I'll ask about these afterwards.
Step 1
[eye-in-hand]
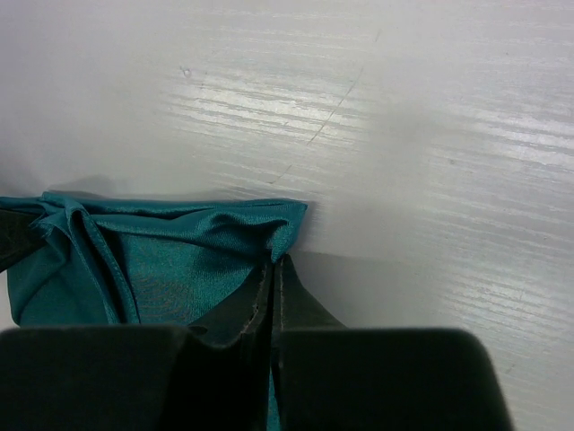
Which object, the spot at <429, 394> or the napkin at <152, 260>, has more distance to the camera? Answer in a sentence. Comparing the spot at <429, 394> with the napkin at <152, 260>, the object at greater depth is the napkin at <152, 260>.
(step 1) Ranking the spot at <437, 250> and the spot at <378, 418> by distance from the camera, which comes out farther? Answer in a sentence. In terms of distance to the camera, between the spot at <437, 250> and the spot at <378, 418> the larger belongs to the spot at <437, 250>.
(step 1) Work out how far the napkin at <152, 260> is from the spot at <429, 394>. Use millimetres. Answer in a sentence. The napkin at <152, 260> and the spot at <429, 394> are 153 millimetres apart.
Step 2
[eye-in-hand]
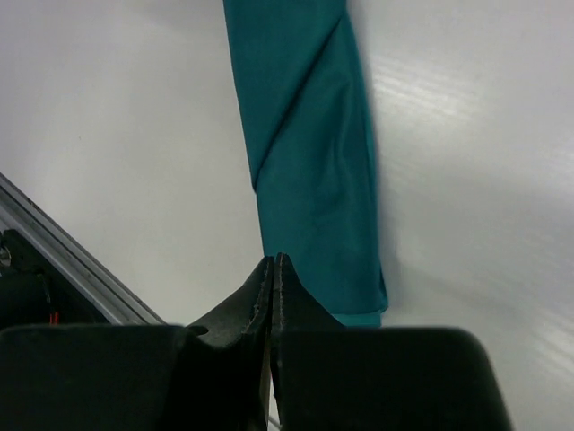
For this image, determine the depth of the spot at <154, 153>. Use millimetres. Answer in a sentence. From the viewpoint of this photo, the spot at <154, 153> is 307 millimetres away.
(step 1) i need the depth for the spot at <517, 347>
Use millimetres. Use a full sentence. The distance between the camera and the spot at <517, 347> comes out to 137 millimetres.
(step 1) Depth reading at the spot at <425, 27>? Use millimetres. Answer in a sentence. From where the picture was taken, the spot at <425, 27> is about 121 millimetres away.
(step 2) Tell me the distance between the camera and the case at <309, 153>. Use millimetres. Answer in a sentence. The case at <309, 153> has a depth from the camera of 223 millimetres.
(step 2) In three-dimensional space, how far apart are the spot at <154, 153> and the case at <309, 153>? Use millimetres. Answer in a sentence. Between the spot at <154, 153> and the case at <309, 153>, the distance is 155 millimetres.
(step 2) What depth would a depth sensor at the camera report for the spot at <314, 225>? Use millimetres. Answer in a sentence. In camera coordinates, the spot at <314, 225> has a depth of 228 millimetres.
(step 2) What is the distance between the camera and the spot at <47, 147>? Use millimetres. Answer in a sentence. Looking through the camera, the spot at <47, 147> is about 391 millimetres away.
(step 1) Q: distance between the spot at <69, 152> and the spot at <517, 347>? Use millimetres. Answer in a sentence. Between the spot at <69, 152> and the spot at <517, 347>, the distance is 216 millimetres.
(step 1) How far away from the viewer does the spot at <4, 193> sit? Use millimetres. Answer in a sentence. From the lens, the spot at <4, 193> is about 188 millimetres away.
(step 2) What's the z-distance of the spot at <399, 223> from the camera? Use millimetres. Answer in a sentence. The distance between the lens and the spot at <399, 223> is 208 millimetres.
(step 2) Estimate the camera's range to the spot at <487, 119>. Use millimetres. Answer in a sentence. From the lens, the spot at <487, 119> is about 178 millimetres away.
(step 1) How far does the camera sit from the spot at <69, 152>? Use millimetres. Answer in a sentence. Relative to the camera, the spot at <69, 152> sits at a depth of 171 millimetres.
